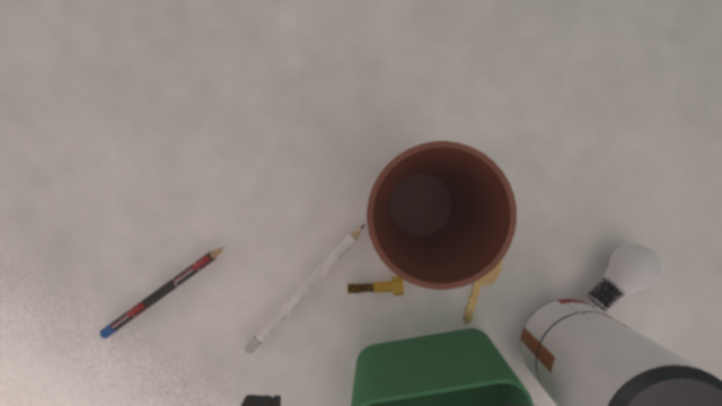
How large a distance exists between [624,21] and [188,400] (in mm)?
420

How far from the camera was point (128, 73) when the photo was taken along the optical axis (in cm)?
32.0

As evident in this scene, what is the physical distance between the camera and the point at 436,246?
0.280 meters

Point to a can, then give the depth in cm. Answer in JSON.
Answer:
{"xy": [608, 362], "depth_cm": 21.8}

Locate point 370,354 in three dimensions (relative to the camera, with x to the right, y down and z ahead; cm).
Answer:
(0.7, 10.6, 30.4)

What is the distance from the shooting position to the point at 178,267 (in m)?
0.325

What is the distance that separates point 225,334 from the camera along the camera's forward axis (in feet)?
1.069

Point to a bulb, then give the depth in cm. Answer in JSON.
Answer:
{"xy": [626, 274], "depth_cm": 28.7}

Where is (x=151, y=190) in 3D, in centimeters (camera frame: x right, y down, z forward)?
(-15.5, -1.0, 32.3)

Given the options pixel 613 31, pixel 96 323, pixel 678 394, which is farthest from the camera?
pixel 96 323

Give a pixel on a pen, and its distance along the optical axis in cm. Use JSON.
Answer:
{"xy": [160, 292], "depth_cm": 31.9}

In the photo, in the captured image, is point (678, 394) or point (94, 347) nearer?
point (678, 394)

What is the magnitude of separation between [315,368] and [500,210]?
19.0 cm

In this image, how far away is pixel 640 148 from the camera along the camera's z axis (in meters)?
0.308

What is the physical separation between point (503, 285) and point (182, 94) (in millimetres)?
273

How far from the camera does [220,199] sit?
32.1 cm

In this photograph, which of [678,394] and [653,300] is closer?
[678,394]

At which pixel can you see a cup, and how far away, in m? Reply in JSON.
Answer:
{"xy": [441, 214], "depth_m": 0.312}

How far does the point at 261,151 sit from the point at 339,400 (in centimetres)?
19.4

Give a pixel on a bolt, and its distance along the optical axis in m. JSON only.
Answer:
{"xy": [379, 287], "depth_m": 0.310}

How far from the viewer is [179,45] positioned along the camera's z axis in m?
0.317

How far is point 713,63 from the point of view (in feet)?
0.995
